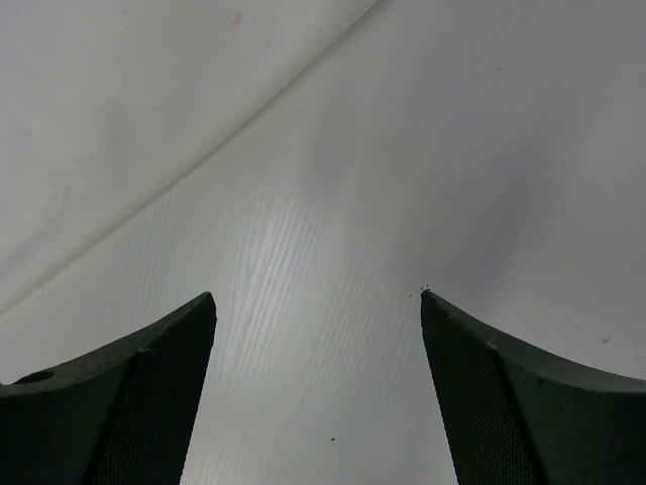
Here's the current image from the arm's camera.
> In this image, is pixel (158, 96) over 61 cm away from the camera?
no
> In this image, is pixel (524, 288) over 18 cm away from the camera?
yes
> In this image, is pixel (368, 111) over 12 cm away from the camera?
yes
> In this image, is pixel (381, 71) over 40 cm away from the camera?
no
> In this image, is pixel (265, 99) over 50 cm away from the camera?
no
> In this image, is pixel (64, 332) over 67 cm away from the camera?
no
